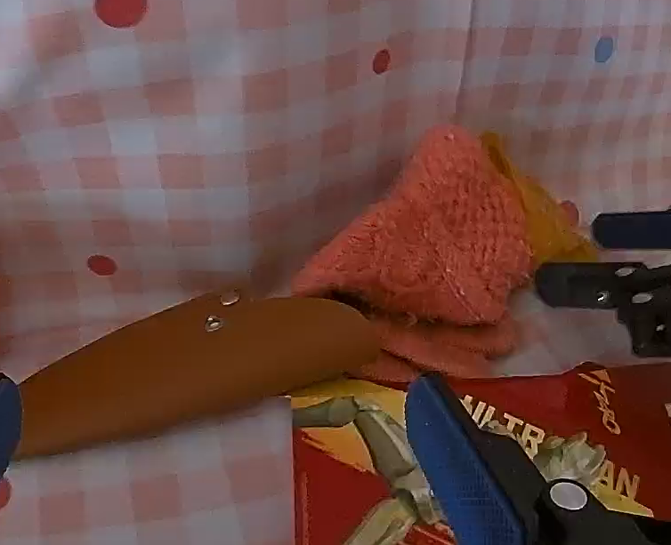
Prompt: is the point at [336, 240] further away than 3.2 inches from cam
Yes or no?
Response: Yes.

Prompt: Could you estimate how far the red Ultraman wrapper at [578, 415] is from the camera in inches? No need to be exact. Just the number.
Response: 7

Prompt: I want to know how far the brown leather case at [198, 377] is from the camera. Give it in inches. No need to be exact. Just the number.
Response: 7

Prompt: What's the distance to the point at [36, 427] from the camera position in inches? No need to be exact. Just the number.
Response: 6

